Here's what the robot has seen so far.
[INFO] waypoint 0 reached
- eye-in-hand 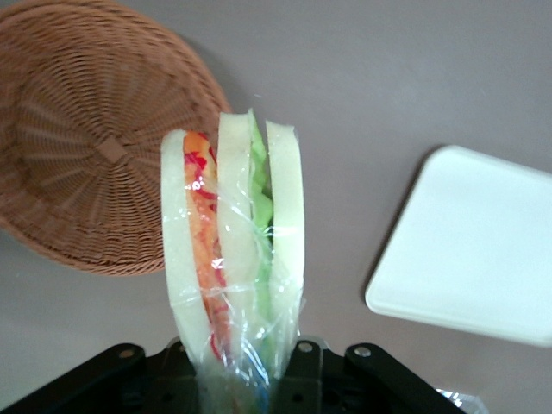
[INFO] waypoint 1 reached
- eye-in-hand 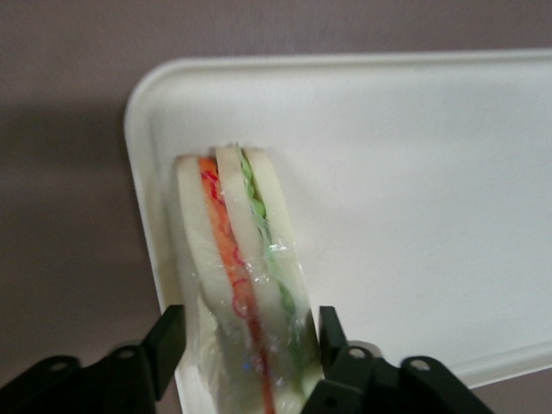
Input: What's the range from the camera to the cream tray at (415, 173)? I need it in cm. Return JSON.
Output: {"answer_cm": 21.5}
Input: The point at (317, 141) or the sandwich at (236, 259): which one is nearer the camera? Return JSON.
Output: {"answer": "sandwich at (236, 259)"}
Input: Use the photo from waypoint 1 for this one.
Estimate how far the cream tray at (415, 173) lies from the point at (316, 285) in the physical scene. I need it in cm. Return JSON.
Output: {"answer_cm": 9.8}
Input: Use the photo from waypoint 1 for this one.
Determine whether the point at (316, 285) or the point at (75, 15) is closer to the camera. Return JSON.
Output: {"answer": "point at (75, 15)"}
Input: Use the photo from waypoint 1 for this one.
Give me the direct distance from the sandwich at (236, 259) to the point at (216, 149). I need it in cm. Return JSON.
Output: {"answer_cm": 6.7}
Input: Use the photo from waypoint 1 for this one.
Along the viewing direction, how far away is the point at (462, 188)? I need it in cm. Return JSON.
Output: {"answer_cm": 22.8}
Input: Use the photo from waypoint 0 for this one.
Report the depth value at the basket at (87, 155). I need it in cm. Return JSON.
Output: {"answer_cm": 38.8}
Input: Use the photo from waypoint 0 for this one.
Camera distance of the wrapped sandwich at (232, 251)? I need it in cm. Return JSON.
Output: {"answer_cm": 10.6}
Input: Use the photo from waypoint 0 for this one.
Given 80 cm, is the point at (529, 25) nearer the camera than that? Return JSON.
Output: {"answer": true}
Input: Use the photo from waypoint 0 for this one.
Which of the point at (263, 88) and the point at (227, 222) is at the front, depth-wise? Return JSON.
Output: {"answer": "point at (227, 222)"}
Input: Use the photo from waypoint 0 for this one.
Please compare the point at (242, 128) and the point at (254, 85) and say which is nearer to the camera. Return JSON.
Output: {"answer": "point at (242, 128)"}
